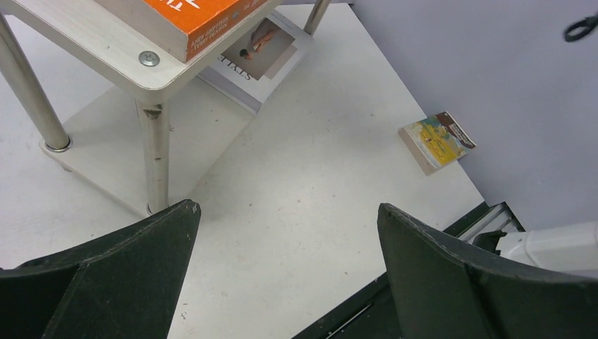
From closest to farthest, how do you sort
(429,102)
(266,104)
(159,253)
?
(159,253), (266,104), (429,102)

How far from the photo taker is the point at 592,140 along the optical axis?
619 mm

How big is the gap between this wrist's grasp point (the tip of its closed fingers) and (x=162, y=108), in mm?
131

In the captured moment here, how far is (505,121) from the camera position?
0.739 metres

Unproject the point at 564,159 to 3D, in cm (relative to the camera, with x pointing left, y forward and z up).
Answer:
(-59.0, 66.6, 3.1)

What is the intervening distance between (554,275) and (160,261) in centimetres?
11.5

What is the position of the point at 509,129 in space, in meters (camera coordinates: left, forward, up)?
(-0.517, 0.736, 0.106)

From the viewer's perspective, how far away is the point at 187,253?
0.136 metres

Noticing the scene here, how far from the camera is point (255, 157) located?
1.932 feet

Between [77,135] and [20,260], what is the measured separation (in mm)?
178

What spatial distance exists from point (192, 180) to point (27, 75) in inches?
8.81

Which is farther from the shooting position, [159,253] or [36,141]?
[36,141]

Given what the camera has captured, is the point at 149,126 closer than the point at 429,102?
Yes

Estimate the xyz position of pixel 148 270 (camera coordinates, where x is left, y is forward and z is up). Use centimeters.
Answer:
(4.9, 10.0, -3.2)

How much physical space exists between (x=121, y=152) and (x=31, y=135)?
15.8 cm

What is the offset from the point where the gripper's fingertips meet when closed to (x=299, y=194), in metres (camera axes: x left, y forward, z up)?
(-0.009, 0.440, -0.024)

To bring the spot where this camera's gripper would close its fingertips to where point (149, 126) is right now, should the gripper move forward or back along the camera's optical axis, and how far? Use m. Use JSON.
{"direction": "forward", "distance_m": 0.084}

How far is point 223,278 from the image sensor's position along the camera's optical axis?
0.477m

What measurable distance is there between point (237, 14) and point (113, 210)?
0.380 meters

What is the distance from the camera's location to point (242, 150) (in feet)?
1.921

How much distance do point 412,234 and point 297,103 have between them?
0.610m

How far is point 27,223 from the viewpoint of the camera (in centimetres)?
41.5

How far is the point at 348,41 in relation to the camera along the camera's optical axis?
0.853 m

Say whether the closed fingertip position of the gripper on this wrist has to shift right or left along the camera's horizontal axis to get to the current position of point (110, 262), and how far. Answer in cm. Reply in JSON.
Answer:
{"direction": "left", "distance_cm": 4.4}

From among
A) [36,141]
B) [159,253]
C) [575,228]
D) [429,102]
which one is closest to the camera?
[159,253]

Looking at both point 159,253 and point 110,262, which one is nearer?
point 110,262

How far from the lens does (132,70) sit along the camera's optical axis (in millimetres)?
179
